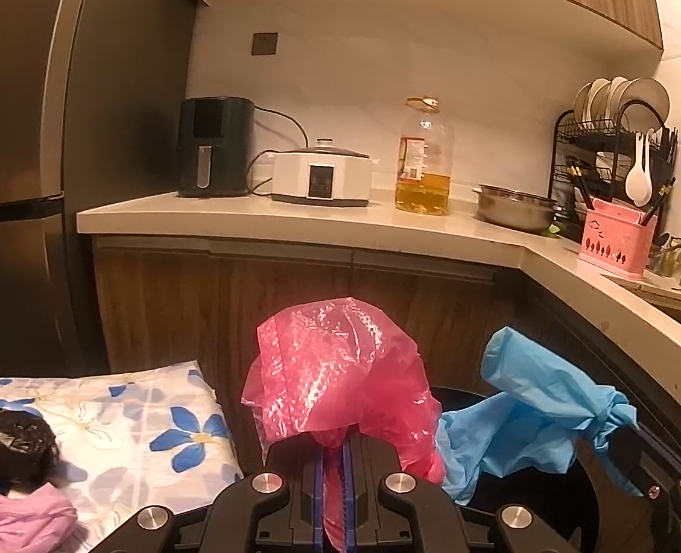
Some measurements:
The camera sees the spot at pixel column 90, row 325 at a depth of 30.5in.
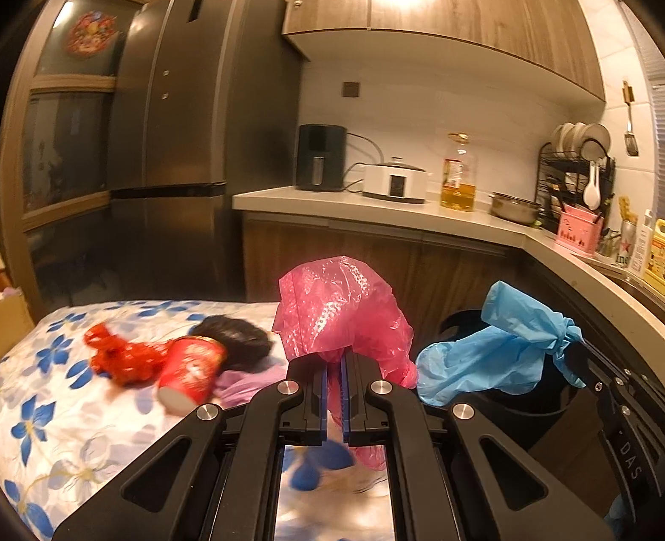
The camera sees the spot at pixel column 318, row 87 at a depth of 44.7in.
